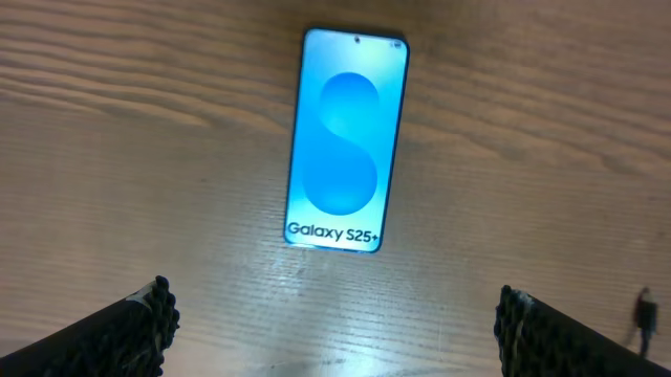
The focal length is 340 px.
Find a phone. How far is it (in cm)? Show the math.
Position in the image: (354, 62)
Edges: (335, 249), (357, 33)
Apparent size = √((357 − 335)² + (249 − 33)²) = 217 px
True size ≈ 15.6 cm
Distance = focal length × true size ÷ apparent size = 340 × 15.6 ÷ 217 = 24.4 cm
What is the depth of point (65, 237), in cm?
26.2
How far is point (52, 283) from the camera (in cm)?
26.8
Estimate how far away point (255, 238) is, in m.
0.266
